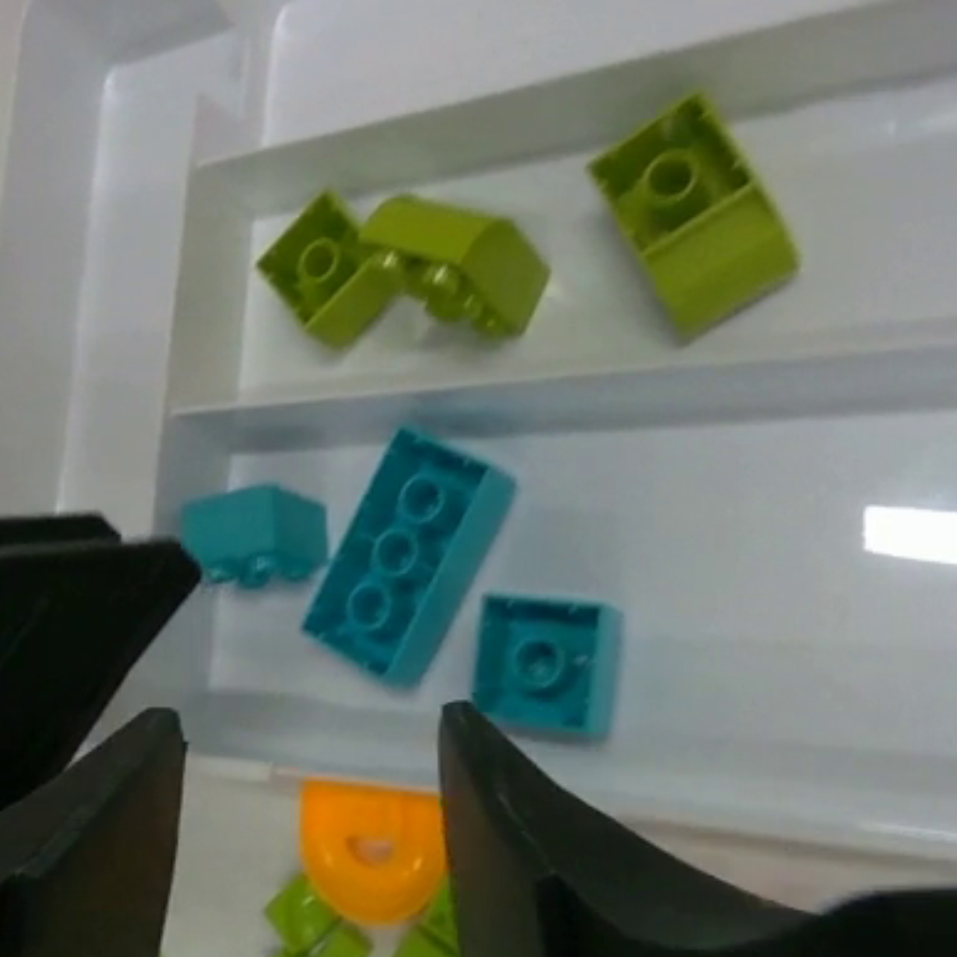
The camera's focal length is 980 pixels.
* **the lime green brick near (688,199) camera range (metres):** 0.232
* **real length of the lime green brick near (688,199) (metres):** 0.050
